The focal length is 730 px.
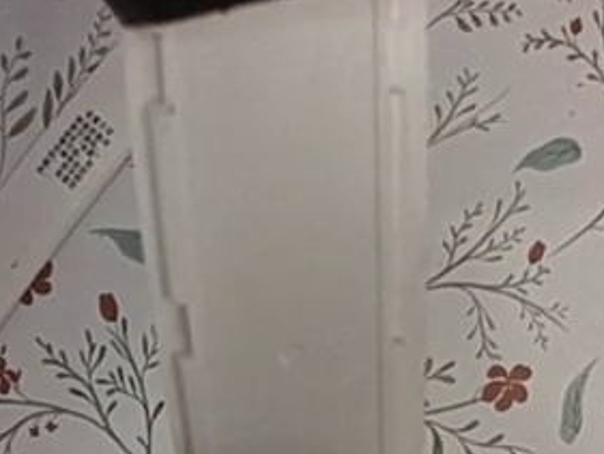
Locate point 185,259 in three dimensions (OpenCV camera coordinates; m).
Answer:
(-0.011, 0.003, 0.072)

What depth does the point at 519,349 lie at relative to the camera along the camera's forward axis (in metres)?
0.246

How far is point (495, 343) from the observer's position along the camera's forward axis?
24.6 cm

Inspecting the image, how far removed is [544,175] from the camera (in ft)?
0.819

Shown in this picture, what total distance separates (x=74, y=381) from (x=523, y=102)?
0.184 meters

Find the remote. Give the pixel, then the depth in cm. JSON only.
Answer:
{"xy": [289, 222], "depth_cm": 7.1}

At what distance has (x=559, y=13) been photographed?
0.253m

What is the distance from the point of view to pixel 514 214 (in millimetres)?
249

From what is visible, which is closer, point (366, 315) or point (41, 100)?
point (366, 315)

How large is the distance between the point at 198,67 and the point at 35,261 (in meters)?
0.192

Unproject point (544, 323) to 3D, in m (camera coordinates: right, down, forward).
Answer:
(0.086, 0.034, 0.247)

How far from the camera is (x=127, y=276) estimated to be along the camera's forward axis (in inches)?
9.48

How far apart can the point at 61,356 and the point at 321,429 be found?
182mm

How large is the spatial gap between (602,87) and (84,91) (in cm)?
18.5

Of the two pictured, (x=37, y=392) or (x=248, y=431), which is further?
(x=37, y=392)

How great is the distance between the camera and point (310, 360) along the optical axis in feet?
0.248

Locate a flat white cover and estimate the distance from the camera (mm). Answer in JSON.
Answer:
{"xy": [9, 276], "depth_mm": 238}

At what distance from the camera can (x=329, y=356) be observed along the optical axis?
7.6 cm
